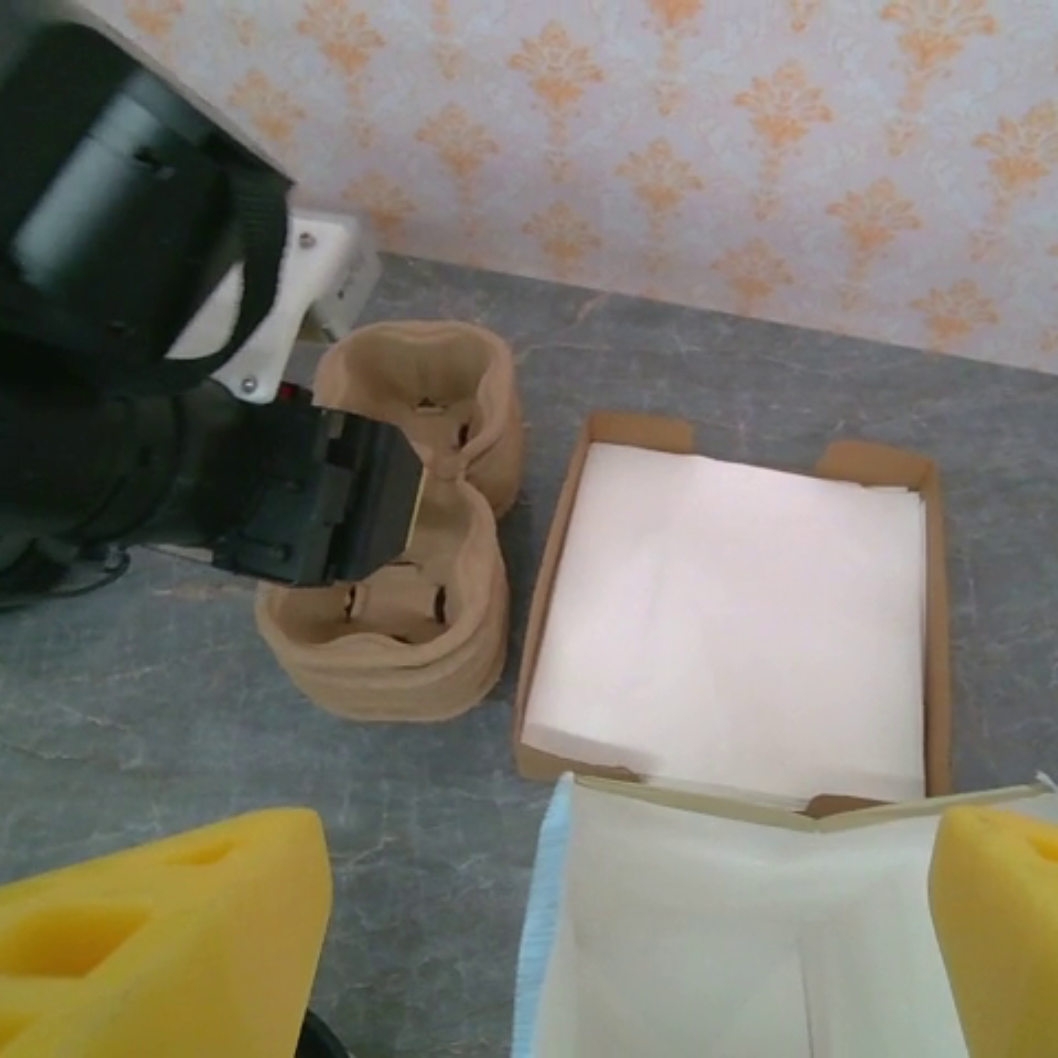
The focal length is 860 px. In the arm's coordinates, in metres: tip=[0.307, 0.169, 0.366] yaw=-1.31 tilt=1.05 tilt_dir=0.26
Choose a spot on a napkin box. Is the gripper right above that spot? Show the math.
Napkin box: pixel (739, 607)
Spot straight below the gripper: (620, 1044)
Error right in the image ≈ 0.064 m
Error up in the image ≈ 0.204 m
Image right, in the arm's axes = (cos(yaw), sin(yaw)) = (cos(-1.31), sin(-1.31)) = (0.258, -0.966)
Image up, in the arm's axes = (-sin(yaw), cos(yaw)) = (0.966, 0.258)
Move = error right * image right + error up * image up = 0.064 * (0.258, -0.966) + 0.204 * (0.966, 0.258) = (0.214, -0.009) m
Target = tip + move = (0.307, 0.169) + (0.214, -0.009) = (0.521, 0.160) m
Distance to move = sqrt(0.214^2 + (-0.009)^2) = 0.214 m
Lined up (within 0.02 m)? 0.214 >= 0.02, so no
